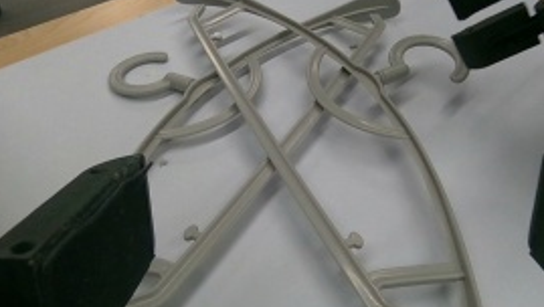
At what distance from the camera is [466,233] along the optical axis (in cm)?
26.3

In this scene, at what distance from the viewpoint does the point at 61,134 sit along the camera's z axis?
0.333 meters

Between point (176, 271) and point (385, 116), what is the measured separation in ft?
0.651

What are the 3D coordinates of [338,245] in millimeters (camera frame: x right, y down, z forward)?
(36, 50, 237)

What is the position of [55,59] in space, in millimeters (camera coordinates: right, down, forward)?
(-194, -85, 403)

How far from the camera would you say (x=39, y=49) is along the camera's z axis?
1.471ft

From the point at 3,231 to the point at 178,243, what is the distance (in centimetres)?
10.8

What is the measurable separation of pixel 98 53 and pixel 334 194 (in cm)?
26.3

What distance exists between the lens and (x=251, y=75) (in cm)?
36.2

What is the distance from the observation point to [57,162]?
31.3 centimetres

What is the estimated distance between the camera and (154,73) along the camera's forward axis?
386 mm

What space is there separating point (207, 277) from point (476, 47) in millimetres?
193

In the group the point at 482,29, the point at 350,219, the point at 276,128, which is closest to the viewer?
the point at 482,29

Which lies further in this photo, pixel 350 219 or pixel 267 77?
pixel 267 77

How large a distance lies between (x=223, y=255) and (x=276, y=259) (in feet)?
0.100

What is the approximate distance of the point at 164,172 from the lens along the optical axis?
0.304 meters

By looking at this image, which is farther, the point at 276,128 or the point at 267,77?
the point at 267,77

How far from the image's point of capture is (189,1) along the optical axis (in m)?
0.437

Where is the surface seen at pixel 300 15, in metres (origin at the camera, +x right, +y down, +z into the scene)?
(0.030, -0.145, 0.456)

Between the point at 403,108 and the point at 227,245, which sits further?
the point at 403,108

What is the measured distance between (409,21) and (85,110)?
320mm

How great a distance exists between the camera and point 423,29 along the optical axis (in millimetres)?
433

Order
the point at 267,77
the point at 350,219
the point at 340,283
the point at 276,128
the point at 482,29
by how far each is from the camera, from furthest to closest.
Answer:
the point at 267,77
the point at 276,128
the point at 350,219
the point at 340,283
the point at 482,29
